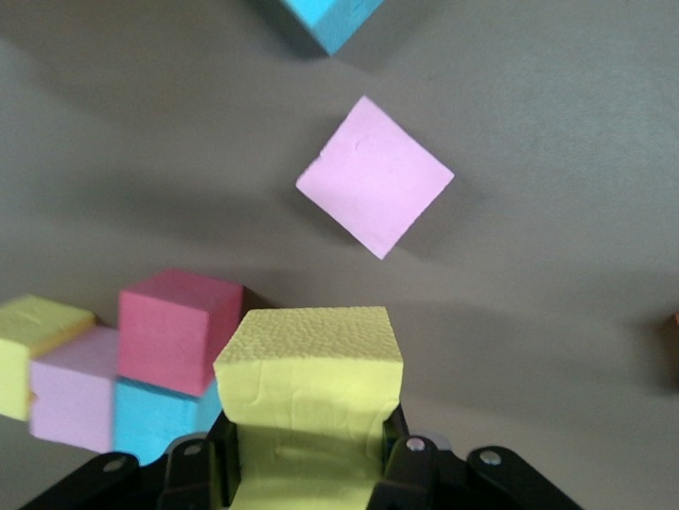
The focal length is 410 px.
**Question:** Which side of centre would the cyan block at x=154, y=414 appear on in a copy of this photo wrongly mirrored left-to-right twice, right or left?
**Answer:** left

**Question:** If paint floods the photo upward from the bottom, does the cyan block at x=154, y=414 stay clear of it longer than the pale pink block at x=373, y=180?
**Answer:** no

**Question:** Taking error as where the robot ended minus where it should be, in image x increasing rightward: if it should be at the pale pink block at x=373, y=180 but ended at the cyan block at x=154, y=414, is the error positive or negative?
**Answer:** negative

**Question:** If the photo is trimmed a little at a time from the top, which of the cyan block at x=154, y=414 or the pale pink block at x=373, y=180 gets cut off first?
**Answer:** the pale pink block

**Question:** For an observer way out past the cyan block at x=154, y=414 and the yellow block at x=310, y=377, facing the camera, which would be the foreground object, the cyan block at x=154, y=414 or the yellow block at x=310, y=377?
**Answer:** the cyan block

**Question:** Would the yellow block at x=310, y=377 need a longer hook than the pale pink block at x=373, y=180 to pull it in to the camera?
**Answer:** no

